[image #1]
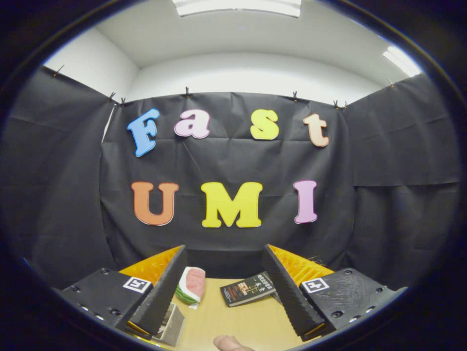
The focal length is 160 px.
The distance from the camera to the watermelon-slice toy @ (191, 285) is 20.2 in.
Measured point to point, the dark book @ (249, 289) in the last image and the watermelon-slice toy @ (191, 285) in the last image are 10.4 in apart.
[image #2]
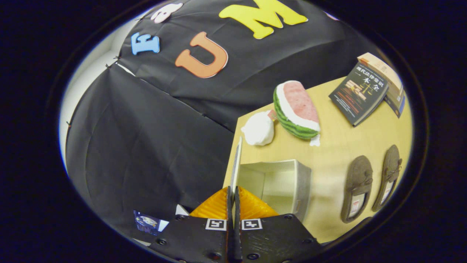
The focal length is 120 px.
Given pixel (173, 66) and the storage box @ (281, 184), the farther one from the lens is pixel (173, 66).
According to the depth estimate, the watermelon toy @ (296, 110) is 13.8 in from the camera.
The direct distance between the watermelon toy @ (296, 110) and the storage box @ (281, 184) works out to 11.7 in.
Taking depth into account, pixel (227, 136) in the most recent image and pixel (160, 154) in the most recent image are 24.0 in apart.
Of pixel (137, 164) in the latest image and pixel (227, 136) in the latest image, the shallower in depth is pixel (137, 164) in the latest image.
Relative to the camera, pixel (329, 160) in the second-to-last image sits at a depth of 36.2 in.
